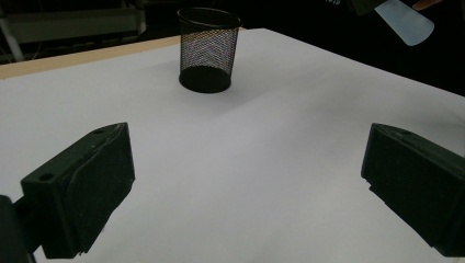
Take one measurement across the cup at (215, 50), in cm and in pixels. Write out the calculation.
Real size ≈ 7.6 cm
Opposite edges: (180, 50), (235, 50)
Apparent size = 235 - 180 = 55 px
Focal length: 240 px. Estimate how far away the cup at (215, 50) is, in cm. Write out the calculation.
Depth = focal length * real size / apparent size = 240 * 7.6 / 55 = 33.2 cm
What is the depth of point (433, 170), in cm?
6.6
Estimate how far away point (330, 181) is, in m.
0.25
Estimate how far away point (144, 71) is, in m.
0.38
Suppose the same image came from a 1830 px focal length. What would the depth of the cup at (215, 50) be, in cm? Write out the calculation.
Depth = focal length * real size / apparent size = 1830 * 7.6 / 55 = 252.9 cm
